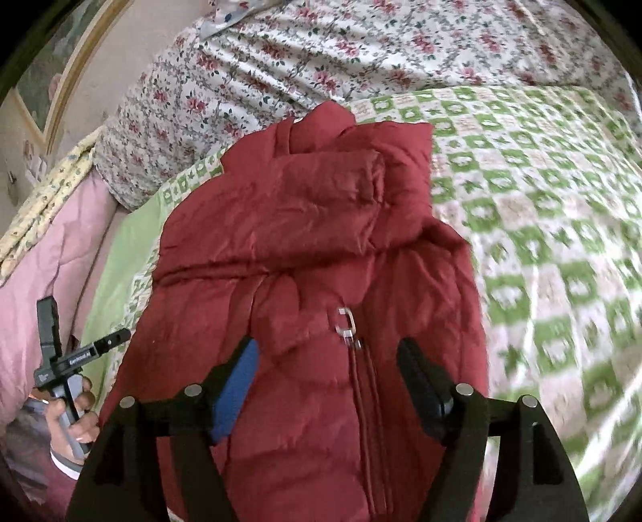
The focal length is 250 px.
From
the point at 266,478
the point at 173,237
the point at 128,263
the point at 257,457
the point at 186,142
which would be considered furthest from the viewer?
the point at 128,263

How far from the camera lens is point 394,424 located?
12.6cm

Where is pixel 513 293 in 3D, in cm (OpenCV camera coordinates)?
(15.6, 1.6, 16.0)

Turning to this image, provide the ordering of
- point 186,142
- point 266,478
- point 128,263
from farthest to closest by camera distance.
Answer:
point 128,263 > point 186,142 > point 266,478

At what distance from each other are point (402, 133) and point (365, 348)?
23.2 centimetres

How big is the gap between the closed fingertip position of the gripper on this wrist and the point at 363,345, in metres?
0.055

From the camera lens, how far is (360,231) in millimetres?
216

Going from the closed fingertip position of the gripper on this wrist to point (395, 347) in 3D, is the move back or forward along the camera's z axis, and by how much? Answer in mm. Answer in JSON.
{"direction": "forward", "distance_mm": 26}

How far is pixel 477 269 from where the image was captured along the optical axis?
18.9cm

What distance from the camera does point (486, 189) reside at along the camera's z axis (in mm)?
222

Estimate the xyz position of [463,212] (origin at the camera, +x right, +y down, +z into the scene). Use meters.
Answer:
(0.145, -0.066, 0.225)

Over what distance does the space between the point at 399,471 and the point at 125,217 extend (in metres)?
1.066

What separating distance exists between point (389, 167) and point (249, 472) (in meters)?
0.307

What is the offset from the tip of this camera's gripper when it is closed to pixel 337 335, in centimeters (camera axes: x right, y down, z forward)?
(0.8, 1.0, 5.7)

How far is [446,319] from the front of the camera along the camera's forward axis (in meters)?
0.143

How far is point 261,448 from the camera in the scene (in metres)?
0.155

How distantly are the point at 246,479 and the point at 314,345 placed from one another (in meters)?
0.129

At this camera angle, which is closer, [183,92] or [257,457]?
[257,457]

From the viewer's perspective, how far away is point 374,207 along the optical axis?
218mm

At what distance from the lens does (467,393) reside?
6.6 centimetres

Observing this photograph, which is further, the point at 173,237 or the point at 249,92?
the point at 249,92

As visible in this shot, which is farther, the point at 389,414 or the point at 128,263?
the point at 128,263

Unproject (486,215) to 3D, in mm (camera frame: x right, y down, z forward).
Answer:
(166, -61, 209)

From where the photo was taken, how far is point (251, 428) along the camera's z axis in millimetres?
169

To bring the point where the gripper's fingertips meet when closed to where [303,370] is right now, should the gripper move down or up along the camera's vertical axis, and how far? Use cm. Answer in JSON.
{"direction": "down", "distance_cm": 3.7}

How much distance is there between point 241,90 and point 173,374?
51.6 cm

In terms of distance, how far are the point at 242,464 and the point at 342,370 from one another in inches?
4.85
